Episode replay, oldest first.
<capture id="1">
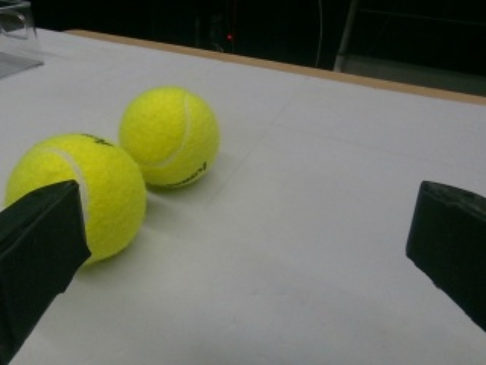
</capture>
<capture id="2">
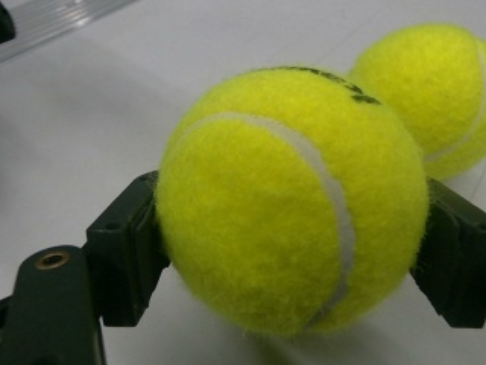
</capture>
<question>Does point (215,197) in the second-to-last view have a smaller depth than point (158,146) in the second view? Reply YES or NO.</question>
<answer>NO</answer>
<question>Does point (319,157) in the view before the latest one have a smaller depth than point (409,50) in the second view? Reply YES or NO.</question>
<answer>NO</answer>
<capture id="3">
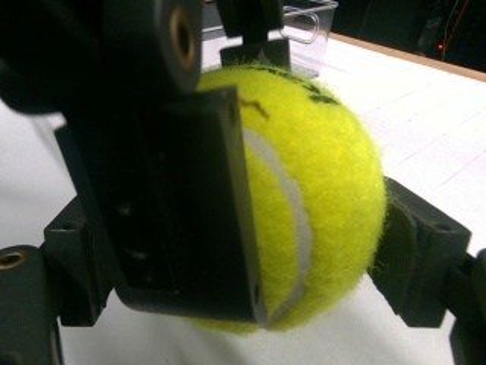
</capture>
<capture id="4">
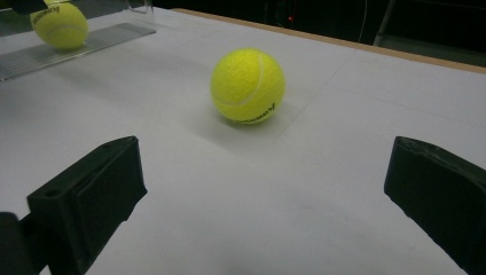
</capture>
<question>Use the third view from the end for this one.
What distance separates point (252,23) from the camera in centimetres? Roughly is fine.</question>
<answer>around 27 centimetres</answer>
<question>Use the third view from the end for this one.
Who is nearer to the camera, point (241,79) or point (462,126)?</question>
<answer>point (241,79)</answer>
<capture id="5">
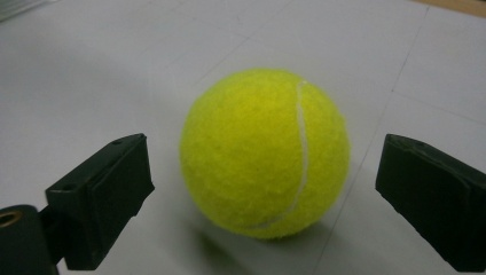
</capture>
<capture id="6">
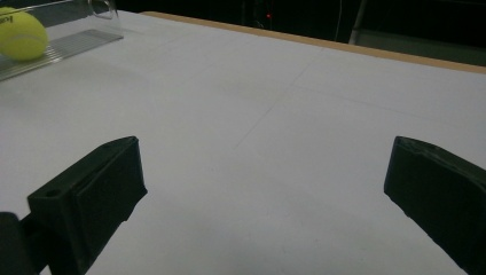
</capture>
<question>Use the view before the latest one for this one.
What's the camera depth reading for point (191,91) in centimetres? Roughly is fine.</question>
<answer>around 17 centimetres</answer>
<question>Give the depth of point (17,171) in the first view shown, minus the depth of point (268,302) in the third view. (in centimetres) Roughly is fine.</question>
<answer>8 centimetres</answer>
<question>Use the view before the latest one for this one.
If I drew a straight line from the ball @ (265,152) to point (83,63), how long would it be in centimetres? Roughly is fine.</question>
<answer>around 19 centimetres</answer>
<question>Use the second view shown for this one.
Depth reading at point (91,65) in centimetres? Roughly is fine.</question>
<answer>around 24 centimetres</answer>
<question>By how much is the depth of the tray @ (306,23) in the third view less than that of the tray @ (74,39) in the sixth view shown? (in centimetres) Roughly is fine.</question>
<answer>5 centimetres</answer>
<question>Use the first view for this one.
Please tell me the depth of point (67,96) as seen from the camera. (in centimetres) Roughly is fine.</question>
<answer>around 34 centimetres</answer>
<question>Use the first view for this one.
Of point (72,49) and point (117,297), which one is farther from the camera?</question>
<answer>point (72,49)</answer>
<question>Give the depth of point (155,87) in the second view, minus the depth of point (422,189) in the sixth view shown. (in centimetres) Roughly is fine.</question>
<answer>14 centimetres</answer>
